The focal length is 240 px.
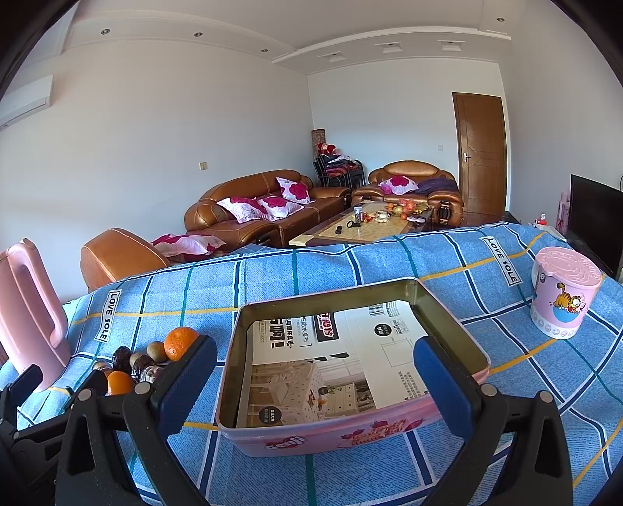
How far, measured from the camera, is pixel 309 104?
3.831 metres

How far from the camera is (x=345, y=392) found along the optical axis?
18.9 centimetres

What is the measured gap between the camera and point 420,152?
3429 mm

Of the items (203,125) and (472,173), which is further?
(472,173)

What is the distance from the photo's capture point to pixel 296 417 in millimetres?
170

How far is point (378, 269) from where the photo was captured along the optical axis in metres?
0.310

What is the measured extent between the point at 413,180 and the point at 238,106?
274.4 cm

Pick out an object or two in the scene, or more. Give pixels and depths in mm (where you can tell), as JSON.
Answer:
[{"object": "printed paper", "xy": [335, 366], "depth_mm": 218}, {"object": "pink tin box", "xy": [339, 438], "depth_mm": 130}, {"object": "cartoon cat", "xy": [564, 296]}]

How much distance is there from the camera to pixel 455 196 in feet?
8.605

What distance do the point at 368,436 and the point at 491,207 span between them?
4493 millimetres

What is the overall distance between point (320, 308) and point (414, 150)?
4.144 m

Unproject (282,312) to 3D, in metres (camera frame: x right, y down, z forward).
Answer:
(-0.035, 0.050, 0.264)

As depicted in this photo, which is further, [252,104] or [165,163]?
[252,104]

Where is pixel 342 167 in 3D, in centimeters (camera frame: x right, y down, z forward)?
(45.2, -161.1, 358.5)

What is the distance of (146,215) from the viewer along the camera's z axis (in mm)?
1881

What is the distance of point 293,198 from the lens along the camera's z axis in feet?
9.414

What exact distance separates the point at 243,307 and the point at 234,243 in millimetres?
1671
